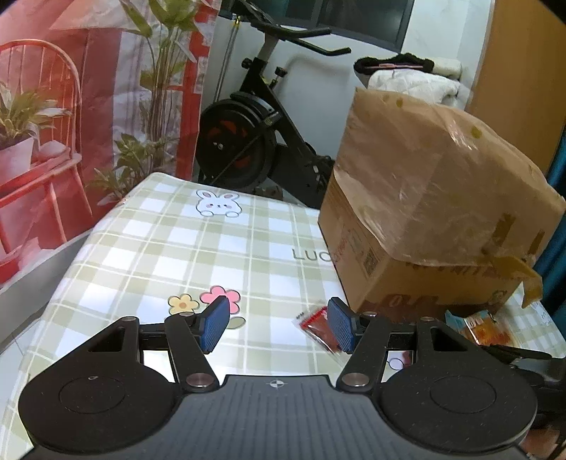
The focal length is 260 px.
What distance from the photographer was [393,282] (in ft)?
0.742

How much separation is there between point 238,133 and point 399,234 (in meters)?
1.013

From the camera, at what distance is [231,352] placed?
0.205 metres

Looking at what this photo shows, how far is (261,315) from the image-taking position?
0.244 metres

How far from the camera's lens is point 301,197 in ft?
3.749

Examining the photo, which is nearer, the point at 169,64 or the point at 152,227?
the point at 152,227

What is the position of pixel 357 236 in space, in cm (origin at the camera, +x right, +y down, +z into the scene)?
(8.6, -0.3, 26.9)

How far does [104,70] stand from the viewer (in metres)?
0.439

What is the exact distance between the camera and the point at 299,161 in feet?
3.446

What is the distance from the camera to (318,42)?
3.146 ft

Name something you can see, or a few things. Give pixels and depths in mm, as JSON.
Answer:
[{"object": "box", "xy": [425, 220], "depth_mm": 186}, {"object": "checked tablecloth", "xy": [184, 244], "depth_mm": 295}, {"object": "dark red packet", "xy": [319, 326], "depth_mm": 247}]

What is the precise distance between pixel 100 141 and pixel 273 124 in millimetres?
691

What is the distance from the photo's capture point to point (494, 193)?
0.165 meters

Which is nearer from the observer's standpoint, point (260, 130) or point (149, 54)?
point (149, 54)

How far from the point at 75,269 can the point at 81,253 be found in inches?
1.05

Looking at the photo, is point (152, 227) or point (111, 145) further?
point (111, 145)

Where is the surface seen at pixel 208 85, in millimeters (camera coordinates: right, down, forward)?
(-344, -772, 1122)

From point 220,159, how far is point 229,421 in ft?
4.003
